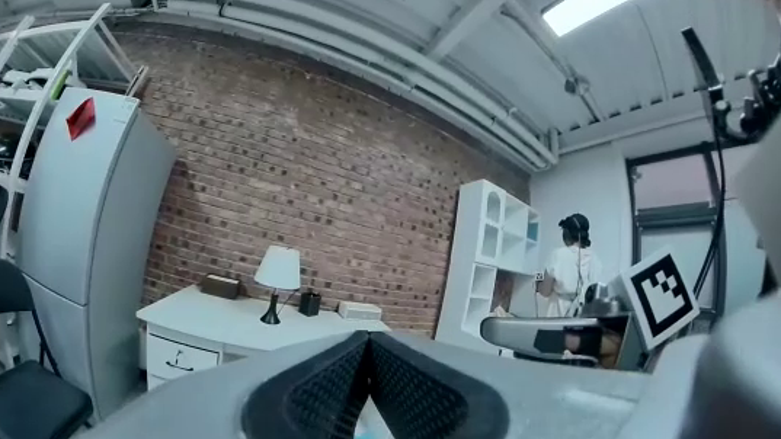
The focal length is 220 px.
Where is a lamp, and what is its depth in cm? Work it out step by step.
Position in the image: (278, 269)
Endpoints: (262, 284), (300, 284)
Apparent span = 300 - 262 = 38 px
Actual span ~ 16.9 cm
Distance from the camera = focal length * actual span / apparent span = 220 * 16.9 / 38 = 97.8 cm
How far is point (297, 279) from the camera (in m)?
0.98
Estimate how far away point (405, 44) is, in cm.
153.1
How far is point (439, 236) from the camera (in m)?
1.78
